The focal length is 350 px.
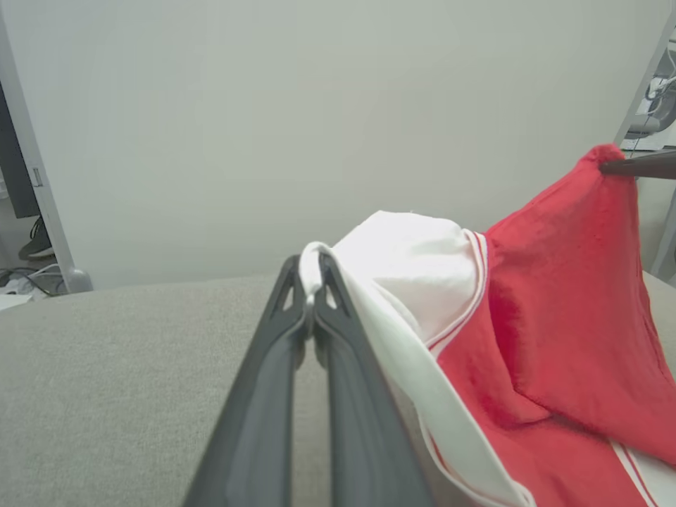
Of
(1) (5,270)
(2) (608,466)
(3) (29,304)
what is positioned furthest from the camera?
(1) (5,270)

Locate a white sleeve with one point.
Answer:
[410, 261]

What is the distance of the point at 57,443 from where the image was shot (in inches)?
10.13

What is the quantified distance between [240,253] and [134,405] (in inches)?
17.69

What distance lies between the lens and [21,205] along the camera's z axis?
1010 millimetres

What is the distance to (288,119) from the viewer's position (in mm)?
598

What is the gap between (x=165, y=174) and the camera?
58.9 cm

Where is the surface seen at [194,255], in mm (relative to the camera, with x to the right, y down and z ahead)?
(-300, 4, 694)

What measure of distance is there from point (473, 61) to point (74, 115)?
0.70 meters

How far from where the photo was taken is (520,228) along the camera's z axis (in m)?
0.34

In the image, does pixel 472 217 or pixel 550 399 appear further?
pixel 472 217

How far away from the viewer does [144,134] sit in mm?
544

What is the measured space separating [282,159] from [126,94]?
28.1 cm

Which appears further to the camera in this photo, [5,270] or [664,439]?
[5,270]

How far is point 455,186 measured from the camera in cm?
77.7

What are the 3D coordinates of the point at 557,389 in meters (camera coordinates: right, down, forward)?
(0.198, 0.123, 0.334)

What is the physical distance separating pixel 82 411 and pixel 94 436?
3.1cm

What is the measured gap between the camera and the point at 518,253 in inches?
12.98
